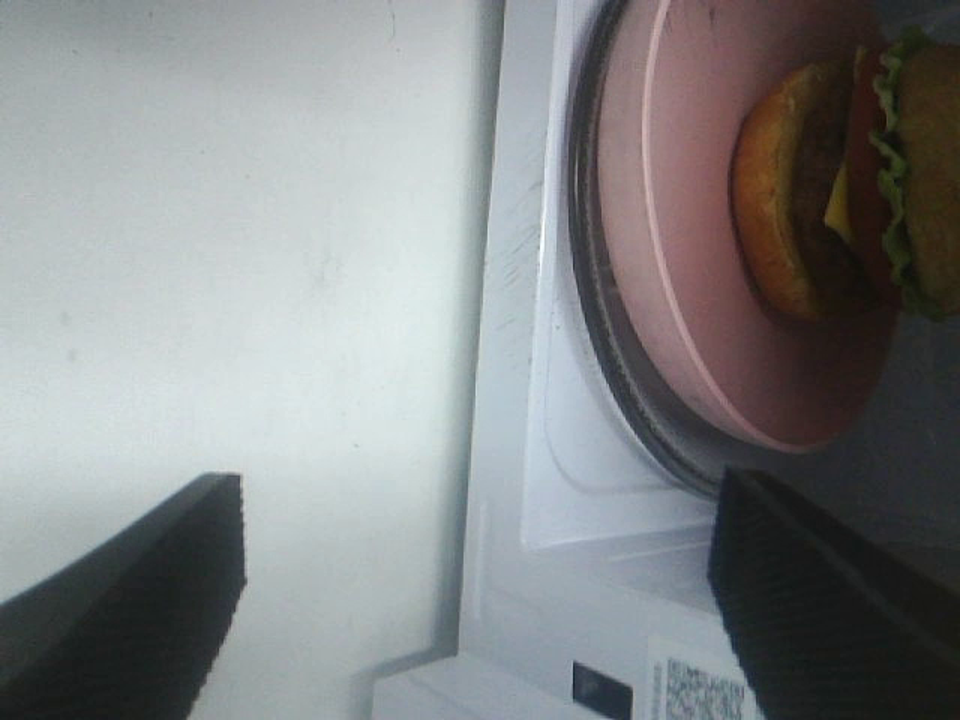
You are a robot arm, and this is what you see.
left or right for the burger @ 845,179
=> right
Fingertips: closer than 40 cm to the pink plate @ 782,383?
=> yep
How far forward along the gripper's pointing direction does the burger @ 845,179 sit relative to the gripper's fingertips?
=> 17.1 cm
